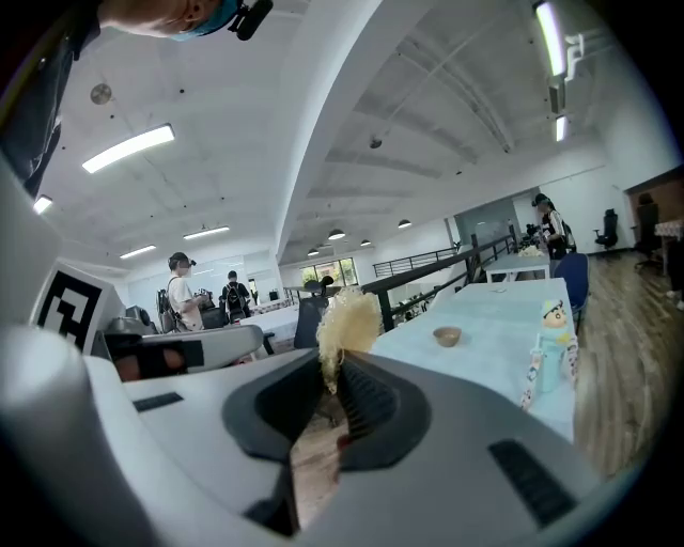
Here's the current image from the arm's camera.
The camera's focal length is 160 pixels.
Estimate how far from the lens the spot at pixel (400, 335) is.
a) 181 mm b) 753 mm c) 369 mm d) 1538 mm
b
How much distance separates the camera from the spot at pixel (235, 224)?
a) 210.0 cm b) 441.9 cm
b
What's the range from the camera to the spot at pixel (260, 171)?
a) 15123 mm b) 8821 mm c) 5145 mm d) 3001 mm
d
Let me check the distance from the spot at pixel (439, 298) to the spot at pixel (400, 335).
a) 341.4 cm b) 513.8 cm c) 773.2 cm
a
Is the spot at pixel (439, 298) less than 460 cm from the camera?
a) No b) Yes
b
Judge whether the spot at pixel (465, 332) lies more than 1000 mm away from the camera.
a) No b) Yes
a
